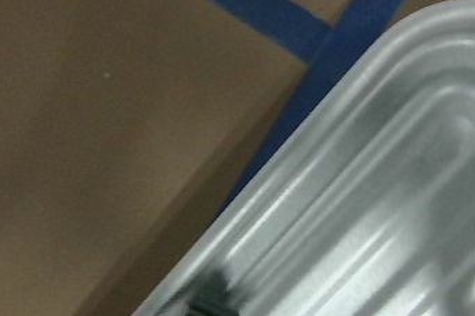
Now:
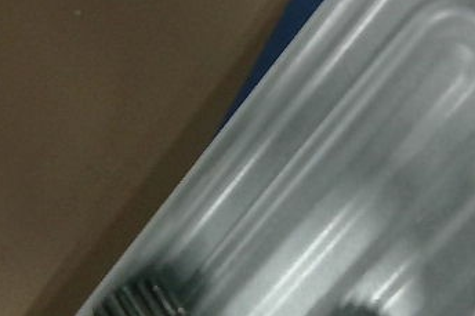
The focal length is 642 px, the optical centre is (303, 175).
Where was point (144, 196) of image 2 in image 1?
[162, 244]
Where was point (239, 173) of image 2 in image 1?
[253, 227]
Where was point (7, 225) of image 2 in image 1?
[31, 267]
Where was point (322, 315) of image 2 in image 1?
out of view
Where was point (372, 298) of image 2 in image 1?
out of view
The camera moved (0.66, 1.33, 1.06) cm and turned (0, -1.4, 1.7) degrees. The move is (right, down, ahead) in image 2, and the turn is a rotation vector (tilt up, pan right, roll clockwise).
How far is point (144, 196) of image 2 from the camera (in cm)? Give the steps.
Match in image 1: (162, 244)
Lens distortion: small
With the camera's turn undone = (162, 244) rotated by (0, 1.4, -1.7) degrees = (180, 248)
Disparity in y = 248 − 196 = 52 px
Pixels from centre = 248 − 175 = 73 px
Depth = (focal length × move down − pixels from centre × move ahead) / disparity = (642 × 1.33 − 73 × 1.06) / 52 = (853.86 − 77.38) / 52 = 776.48 / 52 = 14.9 cm
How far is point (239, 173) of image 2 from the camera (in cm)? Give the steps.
Match in image 1: (253, 227)
Lens distortion: small
With the camera's turn undone = (253, 227) rotated by (0, 1.4, -1.7) degrees = (270, 228)
Disparity in y = 228 − 173 = 55 px
Pixels from centre = 228 − 175 = 53 px
Depth = (focal length × move down − pixels from centre × move ahead) / disparity = (642 × 1.33 − 53 × 1.06) / 55 = (853.86 − 56.18) / 55 = 797.68 / 55 = 14.5 cm
